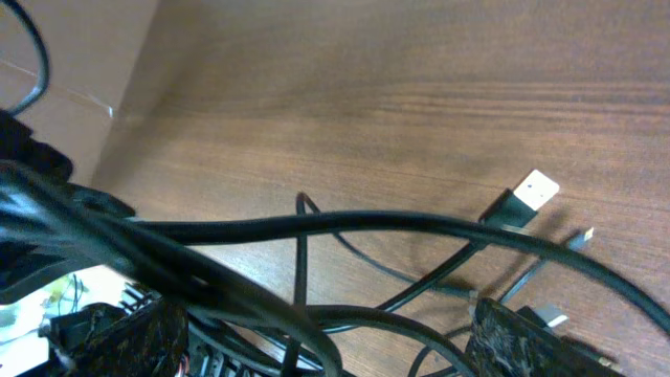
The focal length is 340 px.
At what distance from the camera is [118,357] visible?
0.205 ft

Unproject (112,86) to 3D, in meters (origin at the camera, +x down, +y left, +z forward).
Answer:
(-0.253, 0.548, 0.840)

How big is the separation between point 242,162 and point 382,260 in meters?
0.281

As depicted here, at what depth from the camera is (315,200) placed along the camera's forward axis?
0.427 metres

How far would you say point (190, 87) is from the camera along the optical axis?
2.241 ft

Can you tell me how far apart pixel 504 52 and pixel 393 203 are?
19.0 centimetres

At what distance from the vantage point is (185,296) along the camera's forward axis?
0.075 metres

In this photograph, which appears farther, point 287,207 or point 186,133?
point 186,133

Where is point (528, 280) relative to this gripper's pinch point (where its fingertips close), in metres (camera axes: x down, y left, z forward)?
(0.041, -0.162, 0.184)

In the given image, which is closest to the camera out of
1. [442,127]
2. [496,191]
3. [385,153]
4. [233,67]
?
[496,191]

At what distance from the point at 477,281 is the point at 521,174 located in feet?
0.339

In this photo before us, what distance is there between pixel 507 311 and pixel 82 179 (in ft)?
3.237

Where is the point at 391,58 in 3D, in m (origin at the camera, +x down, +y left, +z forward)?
(-0.161, -0.073, 0.420)

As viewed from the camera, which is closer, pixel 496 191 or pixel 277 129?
pixel 496 191

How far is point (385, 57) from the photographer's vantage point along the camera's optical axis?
0.425 m

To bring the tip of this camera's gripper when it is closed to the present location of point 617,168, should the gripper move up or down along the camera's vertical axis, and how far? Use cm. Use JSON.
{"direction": "up", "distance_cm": 5.1}

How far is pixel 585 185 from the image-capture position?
27.4 centimetres

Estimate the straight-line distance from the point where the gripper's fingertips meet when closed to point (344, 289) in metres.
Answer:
0.287

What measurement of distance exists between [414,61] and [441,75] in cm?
4.4

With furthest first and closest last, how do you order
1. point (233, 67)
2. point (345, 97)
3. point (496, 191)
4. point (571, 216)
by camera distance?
point (233, 67), point (345, 97), point (496, 191), point (571, 216)

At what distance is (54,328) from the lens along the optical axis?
34.9 centimetres

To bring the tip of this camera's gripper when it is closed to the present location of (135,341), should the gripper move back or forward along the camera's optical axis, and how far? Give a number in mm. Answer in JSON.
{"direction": "back", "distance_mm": 27}

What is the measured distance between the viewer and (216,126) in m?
0.593

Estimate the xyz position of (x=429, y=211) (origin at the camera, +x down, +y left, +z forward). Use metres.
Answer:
(0.023, -0.098, 0.341)

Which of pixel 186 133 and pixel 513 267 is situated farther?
pixel 186 133

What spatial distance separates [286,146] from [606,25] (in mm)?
368

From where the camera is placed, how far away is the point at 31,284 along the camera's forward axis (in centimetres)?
12.7
